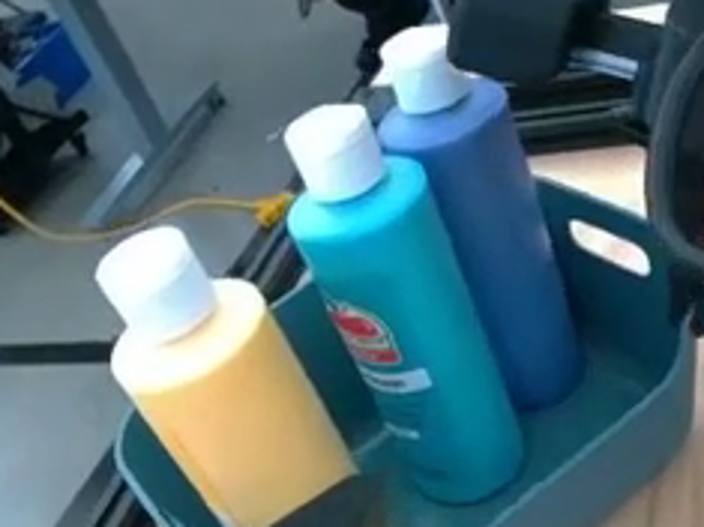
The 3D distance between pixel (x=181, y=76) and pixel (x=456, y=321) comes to 324 cm.
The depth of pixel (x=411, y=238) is 32 cm.
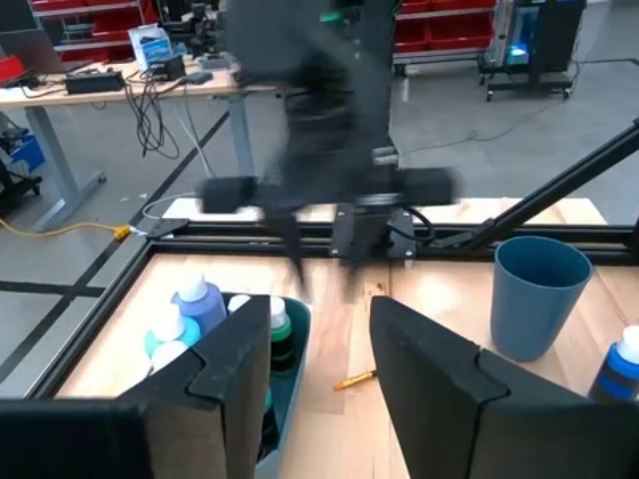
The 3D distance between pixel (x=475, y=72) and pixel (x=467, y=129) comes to 148 cm.
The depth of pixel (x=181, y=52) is 213 cm.
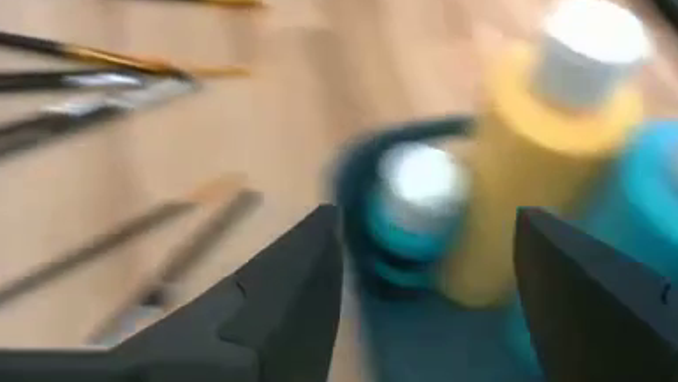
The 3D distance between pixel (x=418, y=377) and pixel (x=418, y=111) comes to 16 cm.
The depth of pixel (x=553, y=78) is 17 cm.
